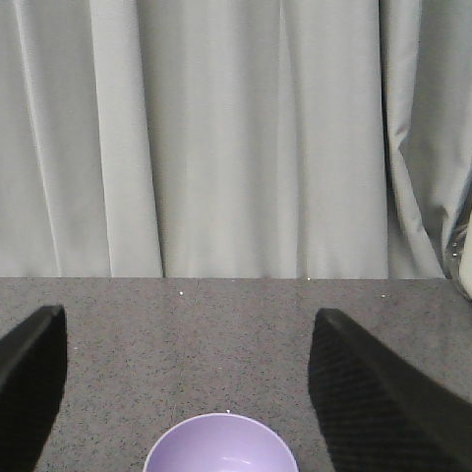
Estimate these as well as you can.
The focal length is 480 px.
Left or right: which way must the jaws travel to line up with the bowl?
=> right
What is the projected distance from the fingertips to the bowl along the approach direction?
=> 272 millimetres
